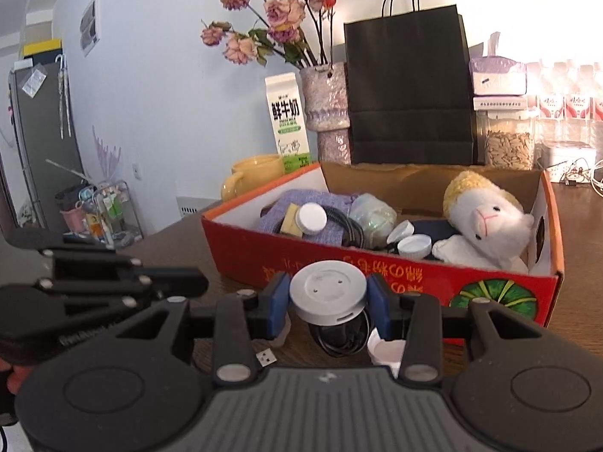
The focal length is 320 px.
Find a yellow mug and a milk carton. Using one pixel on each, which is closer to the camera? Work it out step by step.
Yellow mug: pixel (255, 174), depth ≈ 51.7 cm
Milk carton: pixel (288, 118), depth ≈ 67.6 cm
Comparison: 51.7 < 67.6
Closer to the camera: yellow mug
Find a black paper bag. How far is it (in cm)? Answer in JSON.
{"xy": [407, 88], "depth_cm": 57.6}
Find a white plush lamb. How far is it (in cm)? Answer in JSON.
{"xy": [487, 225], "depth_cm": 22.8}
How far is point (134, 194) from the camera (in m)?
1.584
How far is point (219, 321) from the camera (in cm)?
7.6
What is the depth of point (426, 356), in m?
0.062
